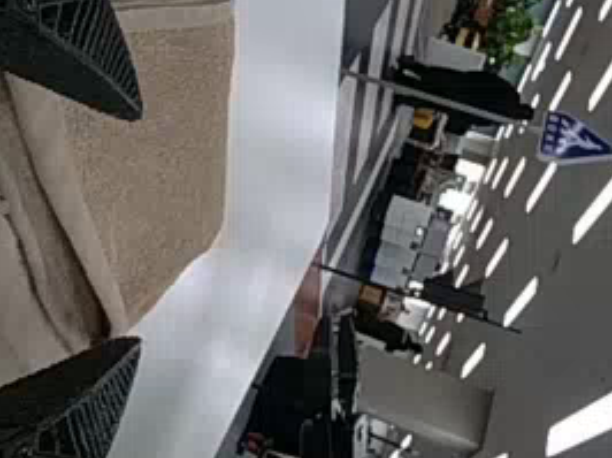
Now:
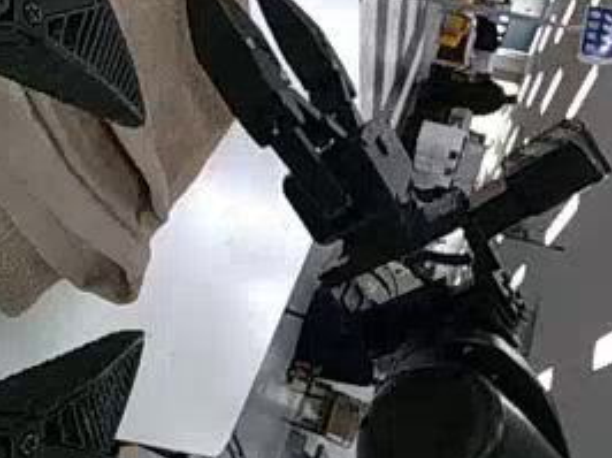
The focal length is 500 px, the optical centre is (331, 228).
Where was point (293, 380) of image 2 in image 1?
[243, 452]
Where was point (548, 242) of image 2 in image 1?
[506, 324]
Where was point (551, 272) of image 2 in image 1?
[507, 355]
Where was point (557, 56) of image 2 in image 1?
[521, 146]
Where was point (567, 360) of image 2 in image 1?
[523, 445]
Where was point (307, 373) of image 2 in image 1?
[258, 445]
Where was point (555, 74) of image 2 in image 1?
[519, 162]
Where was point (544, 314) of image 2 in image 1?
[501, 395]
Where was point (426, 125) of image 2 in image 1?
[395, 200]
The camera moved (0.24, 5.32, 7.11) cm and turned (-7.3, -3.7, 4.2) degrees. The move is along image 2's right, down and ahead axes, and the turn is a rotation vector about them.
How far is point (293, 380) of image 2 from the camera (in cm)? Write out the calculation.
Match in image 1: (243, 452)
Lens distortion: small
With the camera's turn undone = (243, 452) rotated by (7.3, 3.7, -4.2) degrees = (293, 382)
Parallax in y = 382 - 380 = 2 px, too small to triangulate
Depth by eye ≈ 462.8 cm
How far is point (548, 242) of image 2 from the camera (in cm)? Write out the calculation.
Match in image 1: (506, 324)
Lens distortion: small
With the camera's turn undone = (506, 324) rotated by (7.3, 3.7, -4.2) degrees = (545, 246)
Parallax in y = 246 - 242 = 4 px, too small to triangulate
Depth by eye ≈ 652.0 cm
